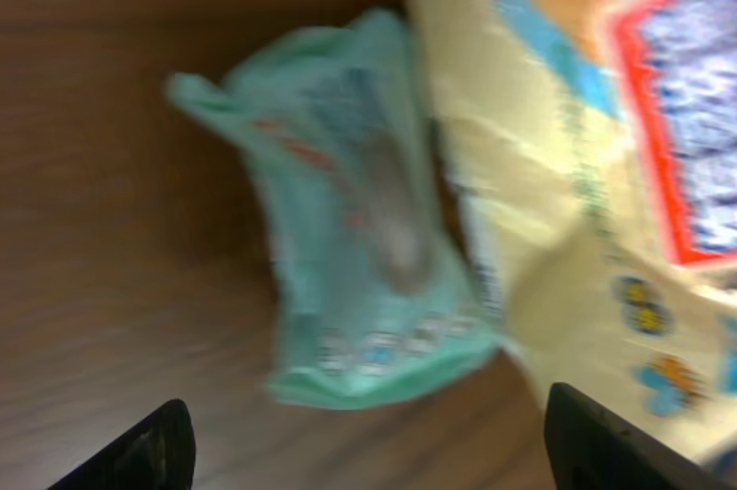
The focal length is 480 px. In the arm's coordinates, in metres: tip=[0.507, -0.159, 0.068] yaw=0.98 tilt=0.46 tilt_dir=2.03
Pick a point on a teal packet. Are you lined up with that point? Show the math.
Teal packet: at (386, 327)
Spot straight below the gripper: (319, 372)
Error right in the picture ≈ 0.019 m
Error up in the picture ≈ 0.014 m
Picture right, in the arm's axes = (cos(yaw), sin(yaw)) = (cos(0.98), sin(0.98)) = (0.557, 0.830)
Picture up, in the arm's axes = (-sin(yaw), cos(yaw)) = (-0.830, 0.557)
Move = error right * picture right + error up * picture up = 0.019 * (0.557, 0.830) + 0.014 * (-0.830, 0.557) = (-0.001, 0.024) m
Target = tip + move = (0.507, -0.159) + (-0.001, 0.024) = (0.506, -0.135) m
Distance to move = sqrt((-0.001)^2 + 0.024^2) = 0.024 m
Lined up (within 0.02 m)? 0.024 >= 0.02, so no
